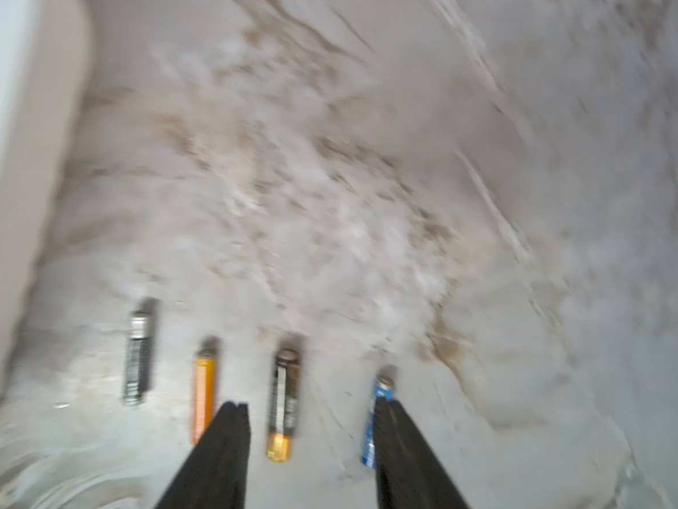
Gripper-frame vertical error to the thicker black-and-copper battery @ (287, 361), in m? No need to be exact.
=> Down by 0.07 m
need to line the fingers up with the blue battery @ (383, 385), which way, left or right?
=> Right
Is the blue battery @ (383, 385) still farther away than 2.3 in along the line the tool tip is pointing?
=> Yes
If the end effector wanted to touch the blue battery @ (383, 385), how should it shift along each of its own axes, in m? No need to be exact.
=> Right by 0.04 m; down by 0.09 m; forward by 0.08 m
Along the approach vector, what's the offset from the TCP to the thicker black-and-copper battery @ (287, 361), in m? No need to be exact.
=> Around 0.08 m
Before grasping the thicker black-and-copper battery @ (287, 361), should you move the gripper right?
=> No
